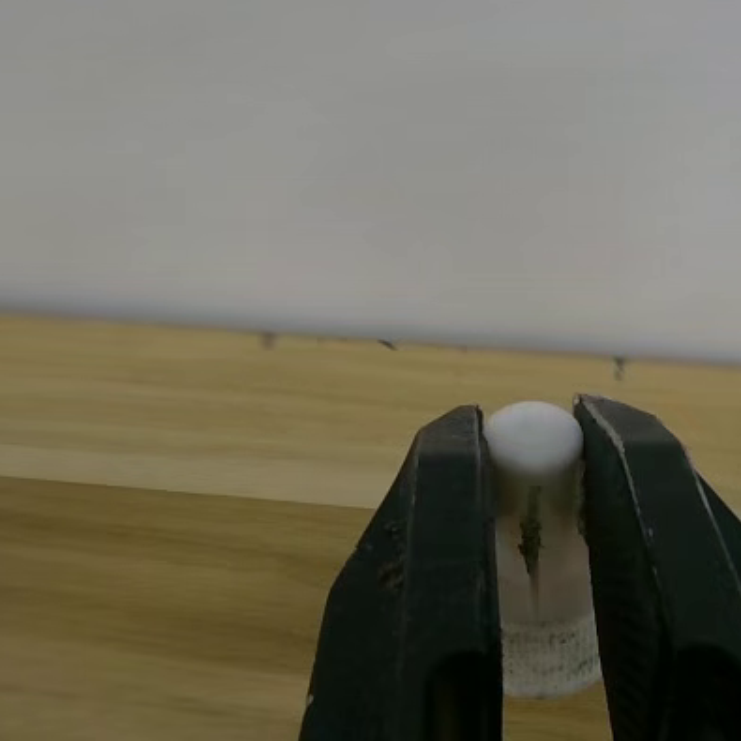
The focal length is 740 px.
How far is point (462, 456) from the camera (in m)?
0.08
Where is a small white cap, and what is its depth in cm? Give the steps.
Location: (541, 633)
Endpoints: (531, 403), (553, 697)
Size in the image = √((553 - 531)² + (697 - 403)²) = 295 px
Real size ≈ 4.1 cm
Depth = focal length · real size / size in the image = 740 · 4.1 / 295 = 10.3 cm
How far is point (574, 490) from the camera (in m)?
0.09
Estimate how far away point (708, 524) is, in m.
0.07
